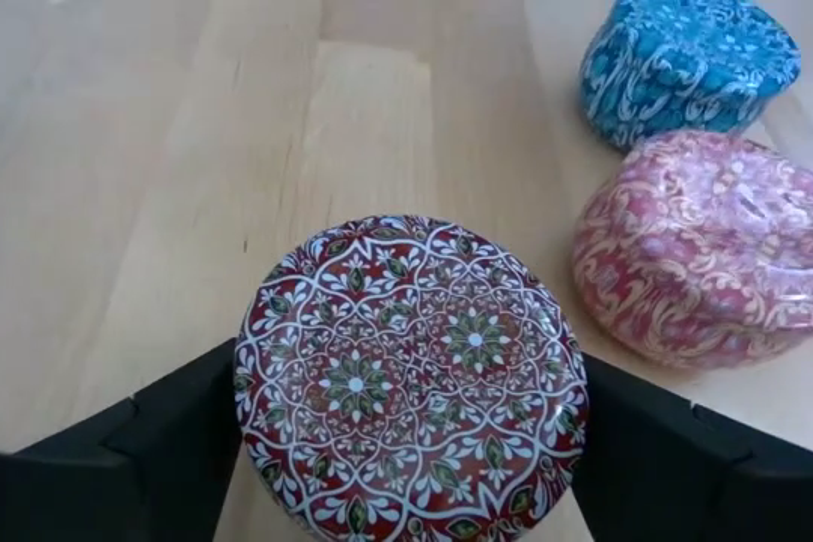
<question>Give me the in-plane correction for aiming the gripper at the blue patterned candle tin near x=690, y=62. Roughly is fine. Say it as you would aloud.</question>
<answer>right: ten centimetres, then up: seven centimetres</answer>
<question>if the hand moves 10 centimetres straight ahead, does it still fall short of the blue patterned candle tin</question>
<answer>no</answer>
